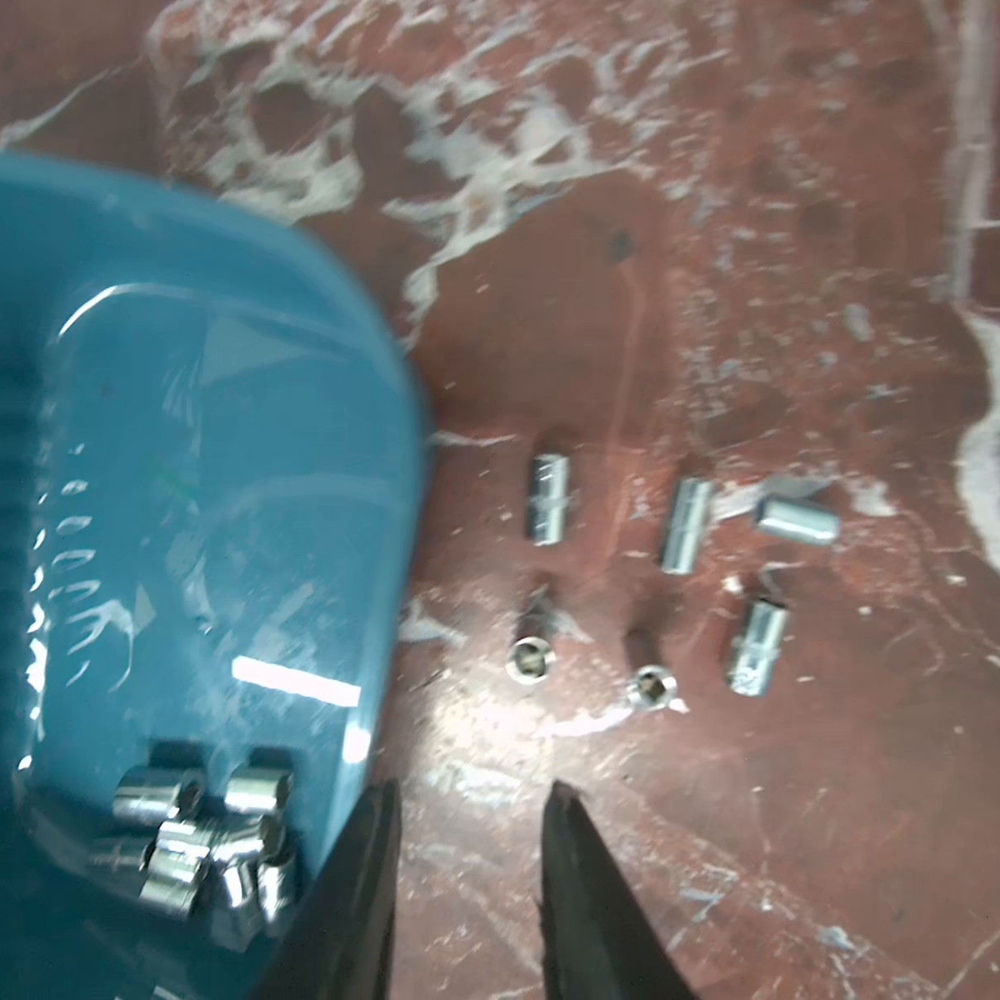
The shallow teal-blue plastic storage box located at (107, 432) is located 18 cm from the end effector's fingertips.
